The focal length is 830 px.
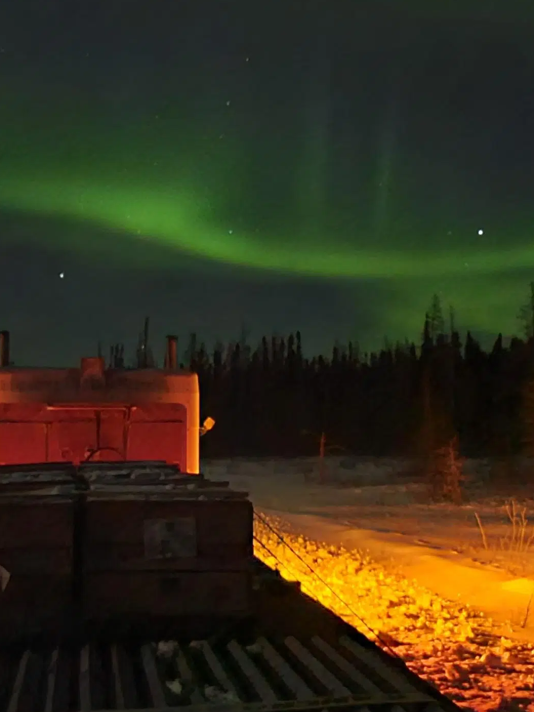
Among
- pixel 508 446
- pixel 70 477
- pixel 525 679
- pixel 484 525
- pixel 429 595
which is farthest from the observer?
pixel 508 446

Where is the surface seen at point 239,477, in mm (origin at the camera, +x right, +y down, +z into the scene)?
(-1425, 6362, 42884)

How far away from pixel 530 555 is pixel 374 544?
2960mm

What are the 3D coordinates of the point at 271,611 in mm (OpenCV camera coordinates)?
(22, 1295, 4152)

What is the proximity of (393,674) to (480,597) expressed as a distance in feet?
27.1

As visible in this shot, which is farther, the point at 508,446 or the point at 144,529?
the point at 508,446

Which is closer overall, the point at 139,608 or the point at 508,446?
the point at 139,608

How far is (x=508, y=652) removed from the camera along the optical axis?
803 cm

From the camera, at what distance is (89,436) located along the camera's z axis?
355 inches

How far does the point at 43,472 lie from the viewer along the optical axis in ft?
19.1

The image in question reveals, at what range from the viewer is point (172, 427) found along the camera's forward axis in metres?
9.32

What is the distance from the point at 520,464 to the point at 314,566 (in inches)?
1429

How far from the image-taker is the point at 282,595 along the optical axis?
169 inches

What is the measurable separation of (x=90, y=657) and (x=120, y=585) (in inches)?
16.8

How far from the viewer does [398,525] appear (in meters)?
20.8

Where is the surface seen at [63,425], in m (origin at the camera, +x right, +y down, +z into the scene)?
(-2.23, 0.77, 9.06)

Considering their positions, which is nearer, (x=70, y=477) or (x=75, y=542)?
(x=75, y=542)

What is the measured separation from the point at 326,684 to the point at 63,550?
1.43 meters

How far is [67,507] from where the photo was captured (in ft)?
12.7

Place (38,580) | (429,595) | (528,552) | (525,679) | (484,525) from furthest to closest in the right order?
(484,525) > (528,552) > (429,595) > (525,679) > (38,580)

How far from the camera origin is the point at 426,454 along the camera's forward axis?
46.4 meters

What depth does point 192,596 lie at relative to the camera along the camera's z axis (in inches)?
158

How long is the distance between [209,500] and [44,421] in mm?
5406
